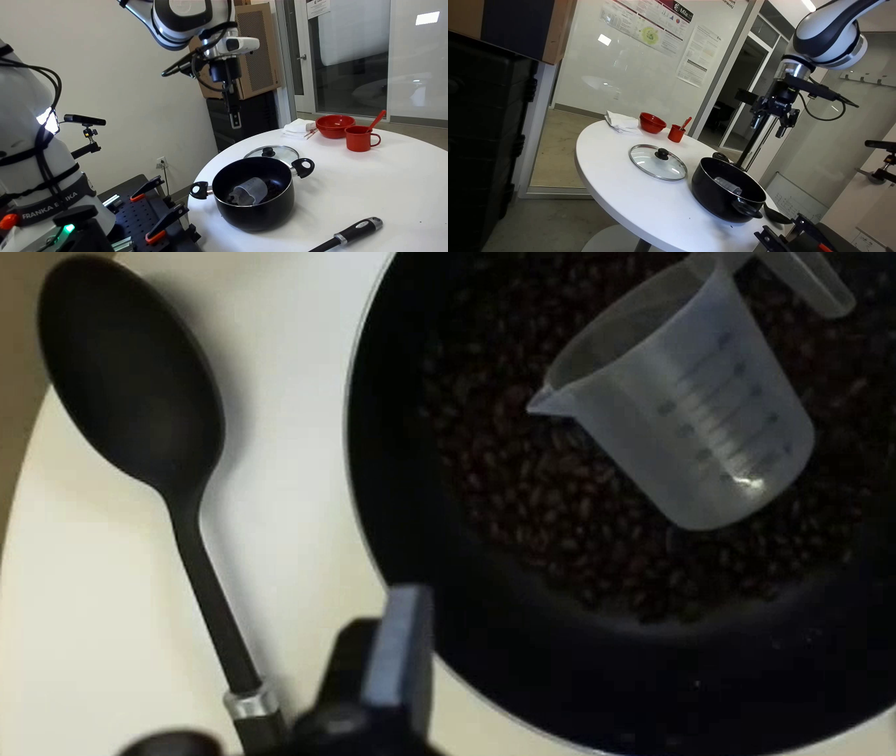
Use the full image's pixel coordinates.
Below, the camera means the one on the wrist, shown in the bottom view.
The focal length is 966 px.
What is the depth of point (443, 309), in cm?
40.8
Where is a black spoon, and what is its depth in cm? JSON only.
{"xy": [127, 365], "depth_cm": 40.8}
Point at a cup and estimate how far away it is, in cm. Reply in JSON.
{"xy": [701, 414], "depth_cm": 35.7}
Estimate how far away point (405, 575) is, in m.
0.367
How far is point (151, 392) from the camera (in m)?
0.414
